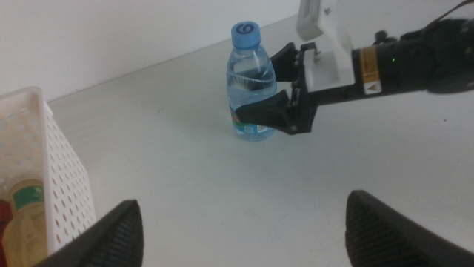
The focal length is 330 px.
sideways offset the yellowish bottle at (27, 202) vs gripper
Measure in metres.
left 0.240 m
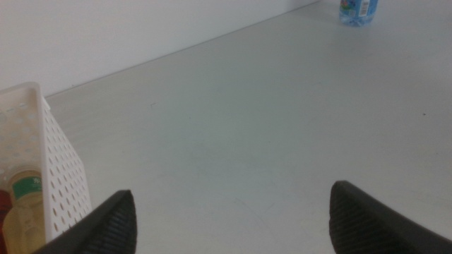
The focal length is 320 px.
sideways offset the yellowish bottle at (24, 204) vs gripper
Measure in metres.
left 0.233 m
